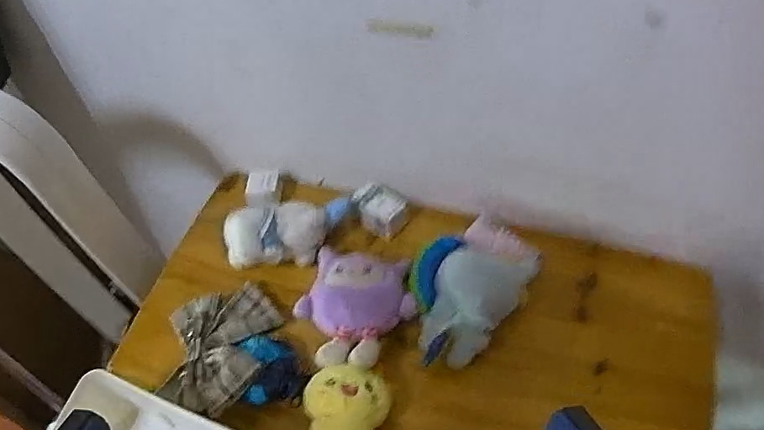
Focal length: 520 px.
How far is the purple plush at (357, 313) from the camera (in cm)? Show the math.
True size ≈ 10.7 cm
Edge pixels: (298, 302), (401, 321)
Size in the image = √((401 − 298)² + (321 − 302)²) = 105 px
Depth = focal length × true size ÷ size in the image = 520 × 10.7 ÷ 105 = 53.0 cm
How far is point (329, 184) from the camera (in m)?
0.679
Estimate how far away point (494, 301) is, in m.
0.488
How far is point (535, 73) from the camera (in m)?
0.437
